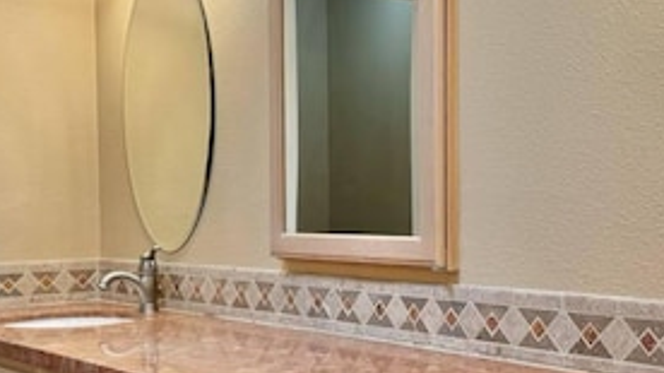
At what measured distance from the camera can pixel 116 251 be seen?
303cm

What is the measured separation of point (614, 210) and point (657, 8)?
1.02ft

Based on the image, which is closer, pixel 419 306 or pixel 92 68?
pixel 419 306

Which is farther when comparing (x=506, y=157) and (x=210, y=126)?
(x=210, y=126)

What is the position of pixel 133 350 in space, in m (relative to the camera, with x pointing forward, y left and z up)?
(2.00, 0.39, -0.32)

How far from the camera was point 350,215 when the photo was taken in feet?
6.98

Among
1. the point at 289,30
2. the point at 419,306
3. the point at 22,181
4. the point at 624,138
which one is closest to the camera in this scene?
the point at 624,138

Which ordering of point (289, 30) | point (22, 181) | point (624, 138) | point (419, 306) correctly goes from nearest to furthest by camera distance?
point (624, 138)
point (419, 306)
point (289, 30)
point (22, 181)

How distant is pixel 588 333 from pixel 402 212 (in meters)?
0.48

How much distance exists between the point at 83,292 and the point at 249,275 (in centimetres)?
85

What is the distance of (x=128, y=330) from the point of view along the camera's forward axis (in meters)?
2.34

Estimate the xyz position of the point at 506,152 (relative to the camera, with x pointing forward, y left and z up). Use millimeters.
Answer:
(1773, -304, 58)

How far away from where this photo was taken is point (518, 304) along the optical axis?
1.74m

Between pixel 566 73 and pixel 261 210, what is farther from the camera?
pixel 261 210

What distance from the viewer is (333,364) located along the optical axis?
5.78ft

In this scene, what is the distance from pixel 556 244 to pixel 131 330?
109 cm

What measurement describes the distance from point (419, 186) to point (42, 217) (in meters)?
1.50

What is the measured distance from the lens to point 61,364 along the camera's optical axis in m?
1.93

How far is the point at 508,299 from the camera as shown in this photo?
1.76m

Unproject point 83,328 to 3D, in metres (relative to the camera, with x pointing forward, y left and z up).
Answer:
(2.45, 0.60, -0.34)

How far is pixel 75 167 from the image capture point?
3089 mm

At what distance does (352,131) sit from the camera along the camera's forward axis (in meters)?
2.14

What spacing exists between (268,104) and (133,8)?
0.75m
